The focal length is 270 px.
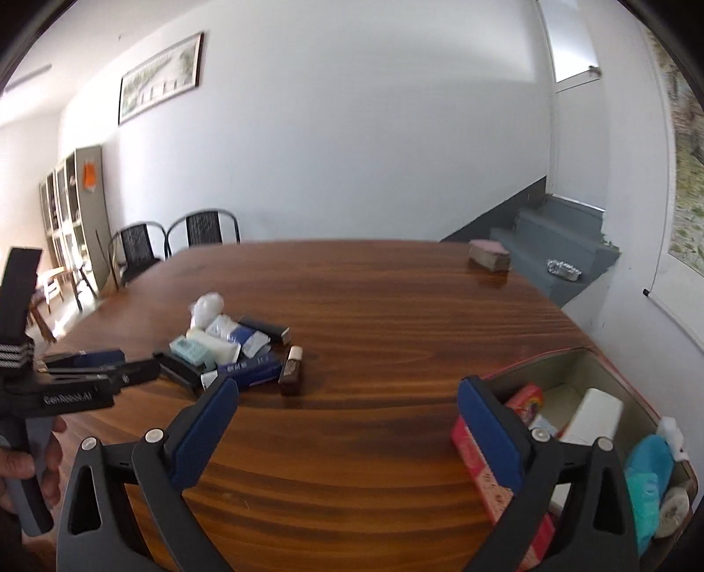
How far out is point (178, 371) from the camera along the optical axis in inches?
10.07

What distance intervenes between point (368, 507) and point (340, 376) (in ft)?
0.491

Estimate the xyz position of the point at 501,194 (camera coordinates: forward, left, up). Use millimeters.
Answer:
(1632, -1124, 781)

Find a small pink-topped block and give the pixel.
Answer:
[488, 255]

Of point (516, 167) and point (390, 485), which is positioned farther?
point (516, 167)

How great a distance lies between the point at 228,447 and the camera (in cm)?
19.7

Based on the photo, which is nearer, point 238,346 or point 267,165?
point 238,346

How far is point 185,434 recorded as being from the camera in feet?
0.214

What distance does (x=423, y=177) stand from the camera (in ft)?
5.526

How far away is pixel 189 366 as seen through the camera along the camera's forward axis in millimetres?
263

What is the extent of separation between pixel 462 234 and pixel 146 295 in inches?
75.52

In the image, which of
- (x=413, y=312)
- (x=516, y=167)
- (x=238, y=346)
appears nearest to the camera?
(x=238, y=346)

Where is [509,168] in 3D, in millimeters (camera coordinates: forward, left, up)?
(1530, -1173, 959)

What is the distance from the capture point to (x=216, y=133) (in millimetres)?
1666

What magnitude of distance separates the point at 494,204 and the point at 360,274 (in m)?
1.681

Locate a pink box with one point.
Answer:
[488, 475]

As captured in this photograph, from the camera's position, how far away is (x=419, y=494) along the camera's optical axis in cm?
16.1

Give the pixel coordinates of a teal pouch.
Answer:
[647,484]

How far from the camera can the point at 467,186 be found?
5.433ft

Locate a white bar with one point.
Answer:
(594, 416)

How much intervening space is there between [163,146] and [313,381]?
2.640 meters
